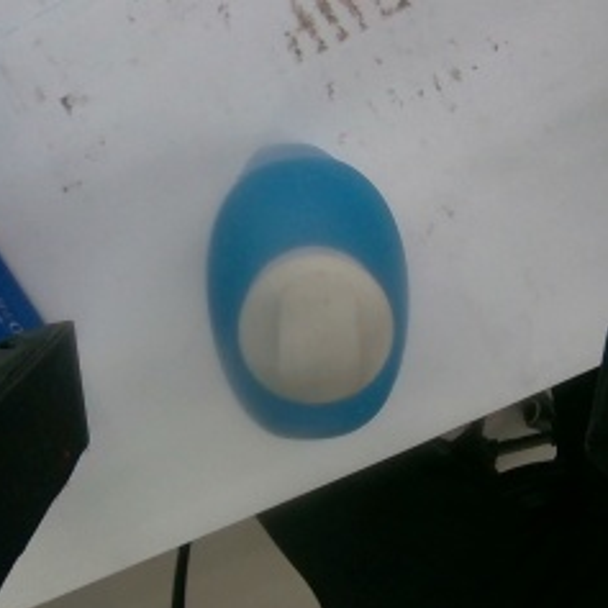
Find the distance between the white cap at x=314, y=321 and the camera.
0.11 m

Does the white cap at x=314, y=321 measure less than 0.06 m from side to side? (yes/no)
yes

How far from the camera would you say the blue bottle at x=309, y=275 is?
0.11 m

